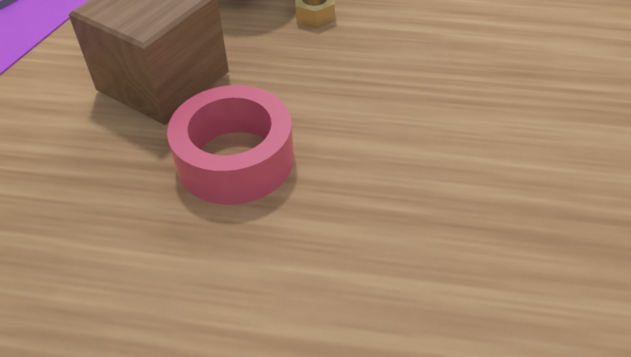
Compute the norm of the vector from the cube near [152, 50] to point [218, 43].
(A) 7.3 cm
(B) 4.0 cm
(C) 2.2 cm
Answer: B
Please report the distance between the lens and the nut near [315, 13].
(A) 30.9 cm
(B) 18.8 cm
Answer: A
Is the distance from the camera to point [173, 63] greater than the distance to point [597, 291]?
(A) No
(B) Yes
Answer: B
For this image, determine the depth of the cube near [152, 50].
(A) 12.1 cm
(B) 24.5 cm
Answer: B
